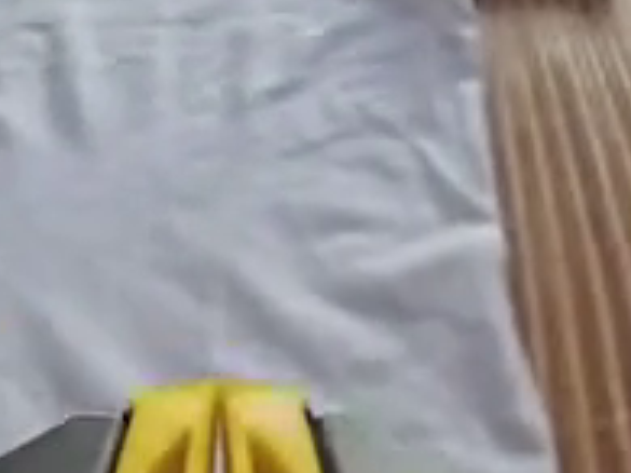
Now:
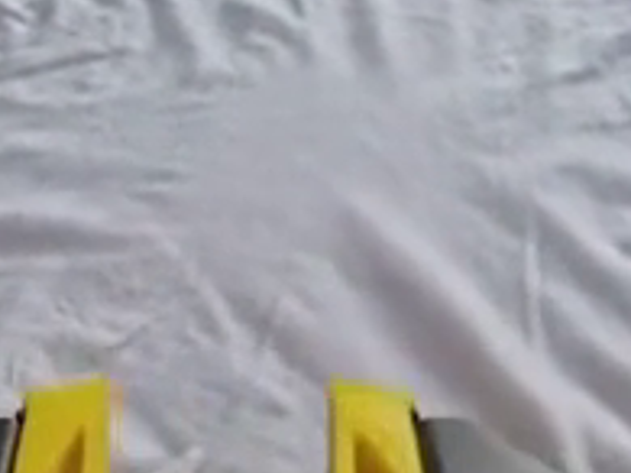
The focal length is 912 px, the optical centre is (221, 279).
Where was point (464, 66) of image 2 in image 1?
[164, 108]
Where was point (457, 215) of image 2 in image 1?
[142, 298]
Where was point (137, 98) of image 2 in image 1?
out of view
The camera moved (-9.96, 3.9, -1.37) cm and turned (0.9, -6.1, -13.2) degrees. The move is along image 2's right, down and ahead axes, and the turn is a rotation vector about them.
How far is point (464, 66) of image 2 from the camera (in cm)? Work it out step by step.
Match in image 1: (164, 108)
Lens distortion: too large to triangulate
Depth by eye ≈ 50.1 cm
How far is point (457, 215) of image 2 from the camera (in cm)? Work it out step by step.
Match in image 1: (142, 298)
Lens distortion: small
With the camera's turn undone = (142, 298) rotated by (-0.9, 6.1, 13.2) degrees = (235, 305)
Parallax in x = 235 - 457 = -222 px
Pixels from centre = 235 - 221 = 14 px
Depth = (focal length * move right - pixels from centre * move ahead) / parallax = (912 * (-9.96) - 14 * (-1.37)) / (-222) = (-9083.52 - (-19.18)) / (-222) = -9064.34 / (-222) = 40.8 cm
